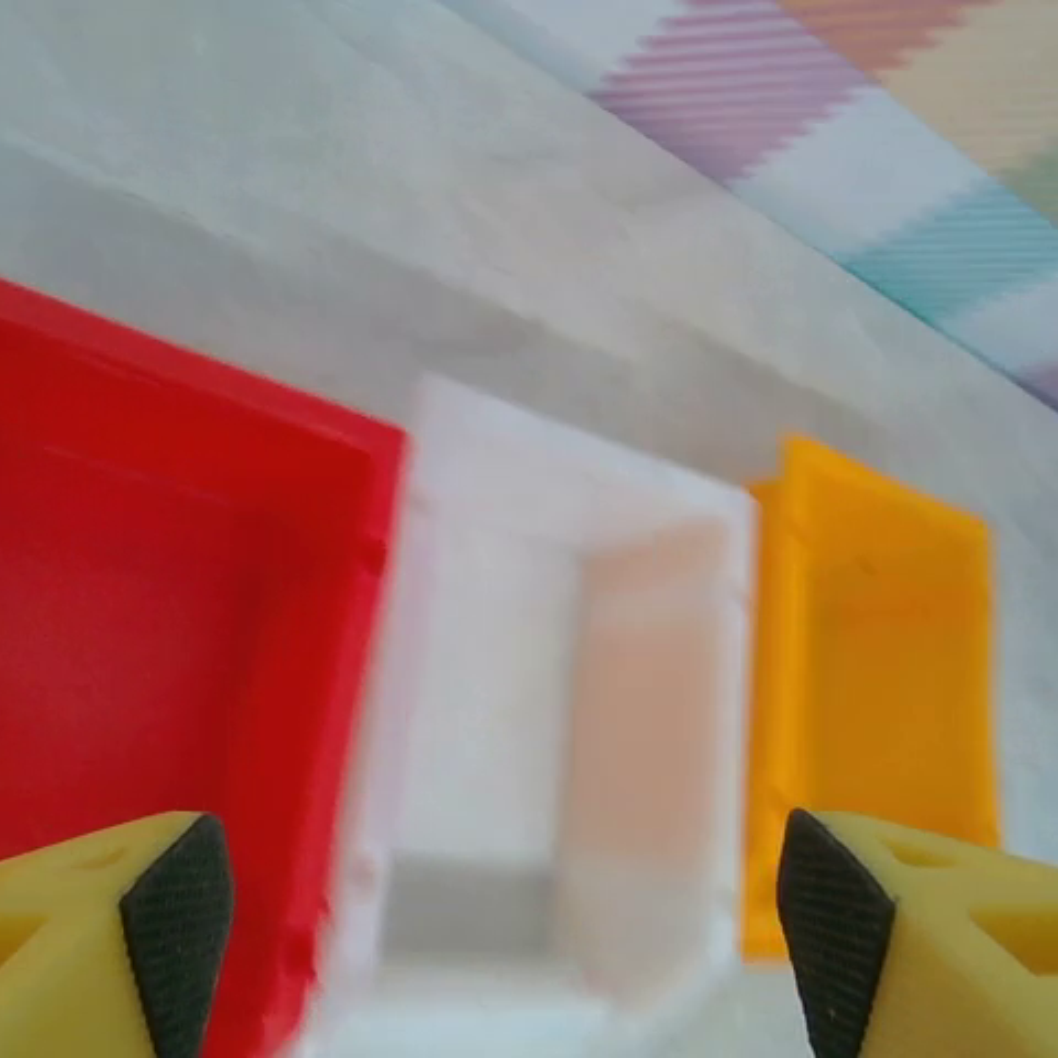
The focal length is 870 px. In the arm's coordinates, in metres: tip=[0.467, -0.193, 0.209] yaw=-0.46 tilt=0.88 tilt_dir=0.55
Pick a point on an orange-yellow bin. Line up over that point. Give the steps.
Orange-yellow bin: pixel (876, 662)
Spot straight below the gripper: (149, 800)
Offset right in the image ≈ 0.283 m
Offset up in the image ≈ 0.049 m
Image right, in the arm's axes = (cos(yaw), sin(yaw)) = (cos(-0.46), sin(-0.46)) = (0.896, -0.444)
Image up, in the arm's axes = (-sin(yaw), cos(yaw)) = (0.444, 0.896)
Move = offset right · image right + offset up · image up = 0.283 · (0.896, -0.444) + 0.049 · (0.444, 0.896) = (0.275, -0.082) m
New position = tip + move = (0.467, -0.193) + (0.275, -0.082) = (0.742, -0.275) m
Distance to move = √(0.275² + (-0.082)²) = 0.287 m
Lined up before moving (within 0.02 m)? 0.287 ≥ 0.02, so no
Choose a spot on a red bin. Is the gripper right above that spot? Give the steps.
Red bin: pixel (71, 596)
Spot straight below the gripper: (149, 800)
Offset right in the image ≈ -0.025 m
Offset up in the image ≈ 0.056 m
Image right, in the arm's axes = (cos(yaw), sin(yaw)) = (cos(-0.46), sin(-0.46)) = (0.896, -0.444)
Image up, in the arm's axes = (-sin(yaw), cos(yaw)) = (0.444, 0.896)
Move = offset right · image right + offset up · image up = -0.025 · (0.896, -0.444) + 0.056 · (0.444, 0.896) = (0.002, 0.061) m
New position = tip + move = (0.467, -0.193) + (0.002, 0.061) = (0.469, -0.132) m
Distance to move = √(0.002² + 0.061²) = 0.061 m
Lined up (within 0.02 m)? 0.061 ≥ 0.02, so no
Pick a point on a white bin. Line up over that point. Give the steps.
White bin: pixel (556, 662)
Spot straight below the gripper: (149, 800)
Offset right in the image ≈ 0.138 m
Offset up in the image ≈ 0.045 m
Image right, in the arm's axes = (cos(yaw), sin(yaw)) = (cos(-0.46), sin(-0.46)) = (0.896, -0.444)
Image up, in the arm's axes = (-sin(yaw), cos(yaw)) = (0.444, 0.896)
Move = offset right · image right + offset up · image up = 0.138 · (0.896, -0.444) + 0.045 · (0.444, 0.896) = (0.144, -0.021) m
New position = tip + move = (0.467, -0.193) + (0.144, -0.021) = (0.611, -0.214) m
Distance to move = √(0.144² + (-0.021)²) = 0.146 m
Lined up before moving (within 0.02 m)? 0.146 ≥ 0.02, so no
